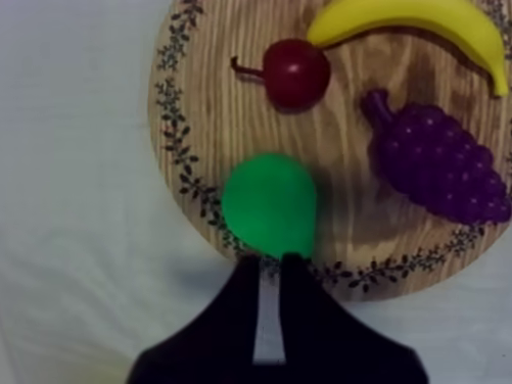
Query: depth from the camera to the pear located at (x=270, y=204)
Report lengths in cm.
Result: Roughly 26.4 cm from the viewpoint.
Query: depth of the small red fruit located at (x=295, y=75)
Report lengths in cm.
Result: Roughly 25.3 cm from the viewpoint.
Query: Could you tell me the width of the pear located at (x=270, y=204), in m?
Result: About 0.066 m across.
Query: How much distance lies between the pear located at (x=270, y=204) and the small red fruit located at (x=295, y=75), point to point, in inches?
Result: That's roughly 3.5 in.
